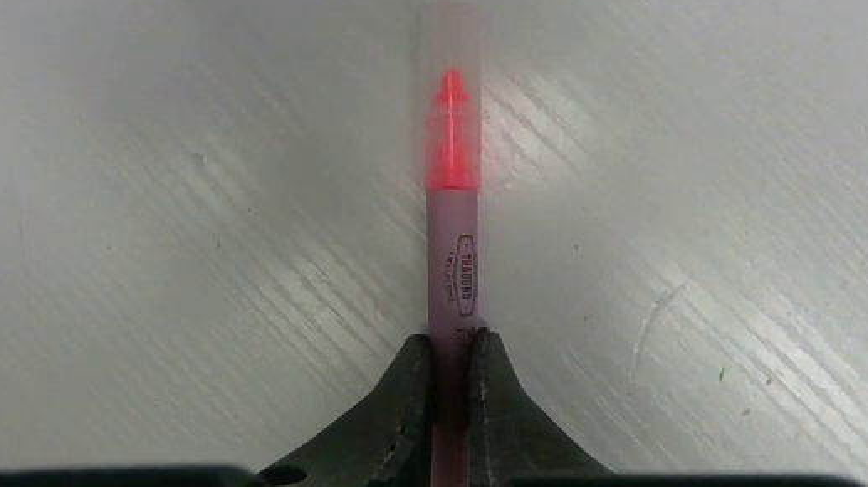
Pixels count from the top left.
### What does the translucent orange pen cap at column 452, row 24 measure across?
1.2 cm

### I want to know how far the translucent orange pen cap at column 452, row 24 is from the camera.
14.3 cm

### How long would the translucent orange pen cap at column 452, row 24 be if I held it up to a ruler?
4.1 cm

